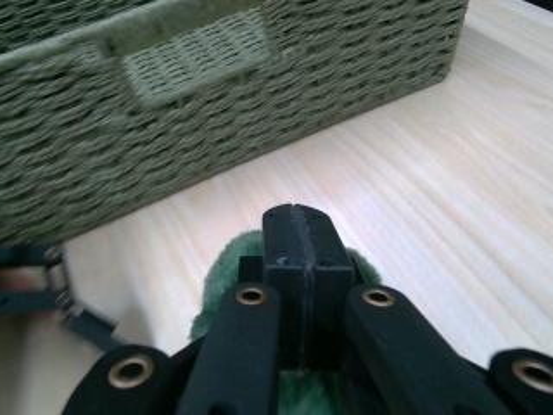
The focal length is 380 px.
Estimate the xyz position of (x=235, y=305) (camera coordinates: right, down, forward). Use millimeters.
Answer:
(-8, 18, 69)

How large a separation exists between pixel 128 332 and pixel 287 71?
182 mm

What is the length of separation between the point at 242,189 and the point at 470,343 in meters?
0.159

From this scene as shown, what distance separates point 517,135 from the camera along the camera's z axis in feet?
0.874

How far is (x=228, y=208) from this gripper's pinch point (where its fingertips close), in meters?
0.142

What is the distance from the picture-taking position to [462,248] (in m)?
0.219

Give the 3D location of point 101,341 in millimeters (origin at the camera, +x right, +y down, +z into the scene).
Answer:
(-83, 63, 173)

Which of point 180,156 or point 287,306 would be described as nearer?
point 287,306

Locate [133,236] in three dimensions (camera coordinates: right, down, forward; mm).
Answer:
(-95, 19, 245)

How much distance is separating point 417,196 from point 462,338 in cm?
8.9

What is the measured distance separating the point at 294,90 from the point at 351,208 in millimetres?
85

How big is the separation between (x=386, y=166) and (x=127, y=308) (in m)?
0.189

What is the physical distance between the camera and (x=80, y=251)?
0.241 metres

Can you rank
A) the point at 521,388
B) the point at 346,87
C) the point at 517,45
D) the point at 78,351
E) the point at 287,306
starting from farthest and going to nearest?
the point at 517,45 → the point at 346,87 → the point at 78,351 → the point at 287,306 → the point at 521,388

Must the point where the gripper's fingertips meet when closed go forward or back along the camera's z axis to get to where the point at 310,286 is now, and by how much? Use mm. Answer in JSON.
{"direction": "back", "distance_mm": 33}

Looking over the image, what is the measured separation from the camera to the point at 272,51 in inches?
8.69

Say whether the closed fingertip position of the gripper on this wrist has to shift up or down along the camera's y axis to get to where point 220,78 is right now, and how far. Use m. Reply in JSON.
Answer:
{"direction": "up", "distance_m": 0.082}

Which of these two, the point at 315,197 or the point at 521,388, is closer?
the point at 521,388

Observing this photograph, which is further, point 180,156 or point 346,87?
point 346,87

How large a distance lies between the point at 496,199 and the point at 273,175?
0.461 feet

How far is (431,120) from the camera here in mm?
283

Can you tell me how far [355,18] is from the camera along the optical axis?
233 mm

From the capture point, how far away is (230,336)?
61 mm

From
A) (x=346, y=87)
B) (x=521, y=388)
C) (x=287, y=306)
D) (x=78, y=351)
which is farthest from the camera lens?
(x=346, y=87)

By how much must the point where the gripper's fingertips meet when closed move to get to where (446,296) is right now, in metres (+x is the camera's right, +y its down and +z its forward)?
(0.087, 0.041, 0.091)

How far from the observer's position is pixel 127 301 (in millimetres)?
217

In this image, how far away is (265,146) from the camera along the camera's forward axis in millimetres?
269
